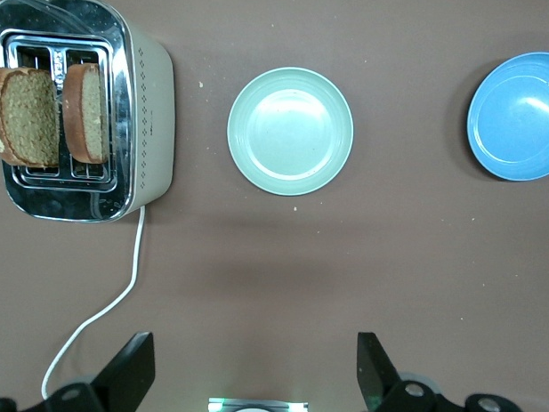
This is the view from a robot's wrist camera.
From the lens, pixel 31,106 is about 372 mm away.
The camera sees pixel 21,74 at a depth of 359 mm.
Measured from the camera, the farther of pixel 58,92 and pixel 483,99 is pixel 483,99.
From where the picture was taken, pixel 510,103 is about 547 mm away.
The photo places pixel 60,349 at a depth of 647 mm.
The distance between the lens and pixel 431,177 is 580 mm.
